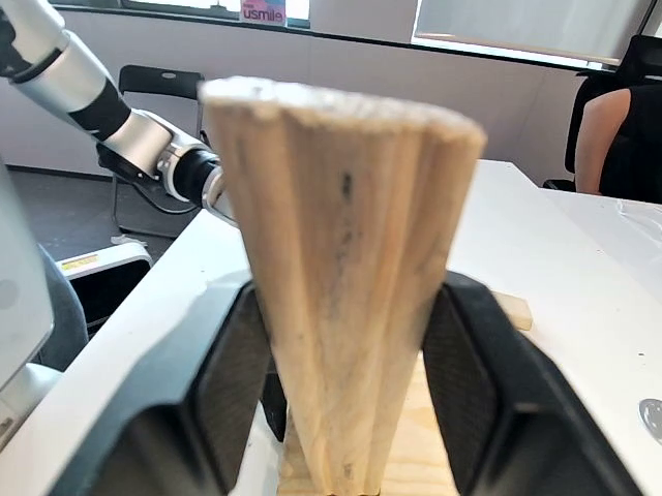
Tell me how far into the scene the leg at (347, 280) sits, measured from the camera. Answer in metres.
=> roughly 0.068 m
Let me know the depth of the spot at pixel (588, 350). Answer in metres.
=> roughly 0.326 m
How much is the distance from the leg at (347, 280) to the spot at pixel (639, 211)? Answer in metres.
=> roughly 0.820 m
